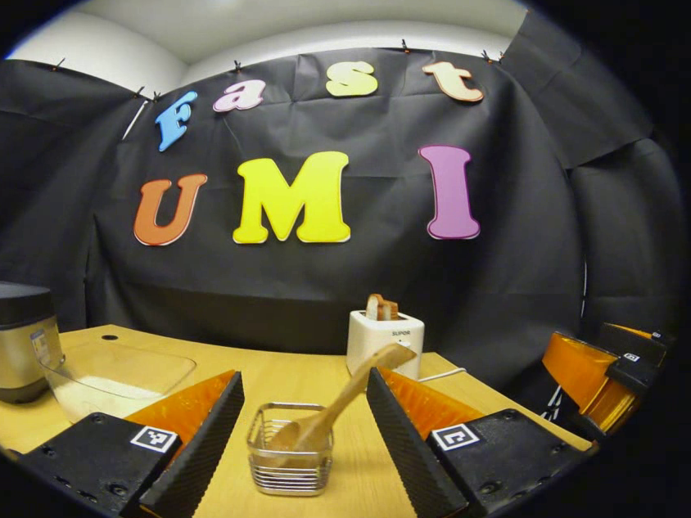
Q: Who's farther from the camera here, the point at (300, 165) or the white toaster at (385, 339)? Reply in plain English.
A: Checking the point at (300, 165) against the white toaster at (385, 339), the farther from the camera turns out to be the point at (300, 165).
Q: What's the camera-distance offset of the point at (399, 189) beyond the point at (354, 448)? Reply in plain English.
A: The difference in camera distance, the point at (399, 189) minus the point at (354, 448), is 38 centimeters.
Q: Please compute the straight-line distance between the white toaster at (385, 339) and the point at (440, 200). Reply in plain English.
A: The real-world distance between the white toaster at (385, 339) and the point at (440, 200) is approximately 41 centimeters.
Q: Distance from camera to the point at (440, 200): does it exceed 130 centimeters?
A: No.
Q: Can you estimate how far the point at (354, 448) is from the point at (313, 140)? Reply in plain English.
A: The distance from the point at (313, 140) to the point at (354, 448) is 81 centimeters.
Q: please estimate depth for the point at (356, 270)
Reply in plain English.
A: The distance between the lens and the point at (356, 270) is 64 centimeters.
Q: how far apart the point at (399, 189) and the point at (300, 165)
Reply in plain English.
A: Taking depth into account, the point at (399, 189) and the point at (300, 165) are 28 centimeters apart.
